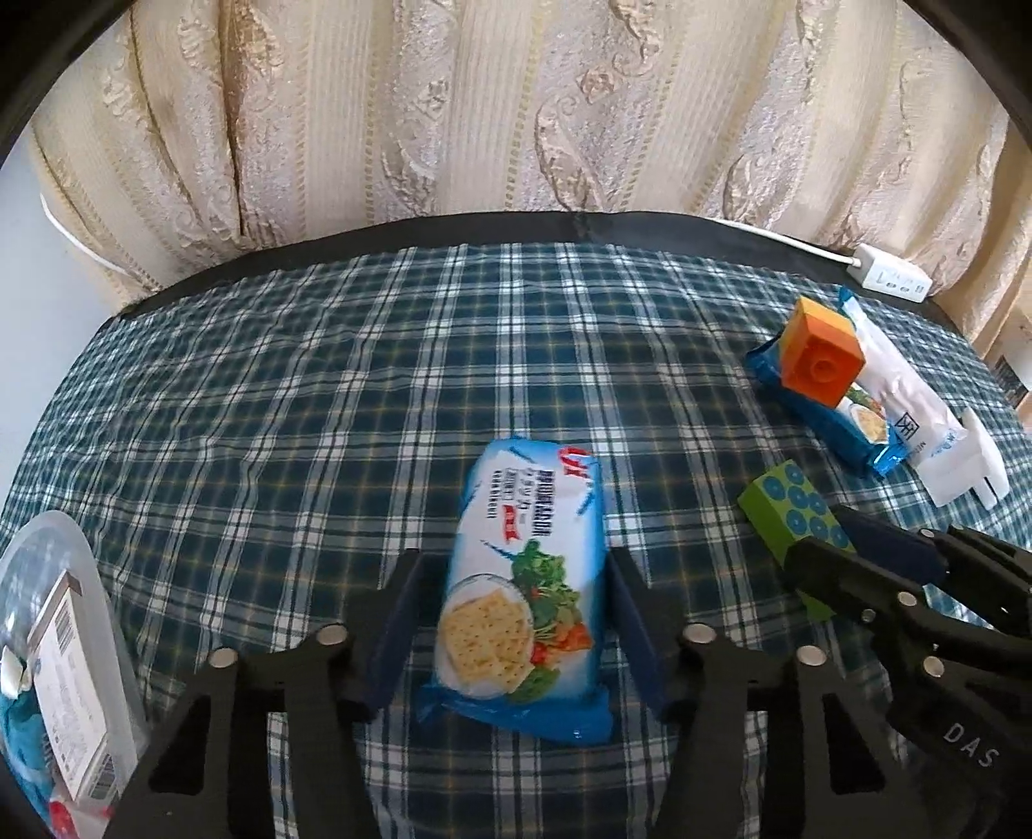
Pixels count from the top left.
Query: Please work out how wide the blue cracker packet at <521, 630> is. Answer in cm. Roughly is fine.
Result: Approx. 4cm
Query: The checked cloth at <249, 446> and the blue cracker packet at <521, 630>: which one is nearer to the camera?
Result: The blue cracker packet
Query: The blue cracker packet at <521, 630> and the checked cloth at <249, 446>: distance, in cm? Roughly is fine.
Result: Approx. 15cm
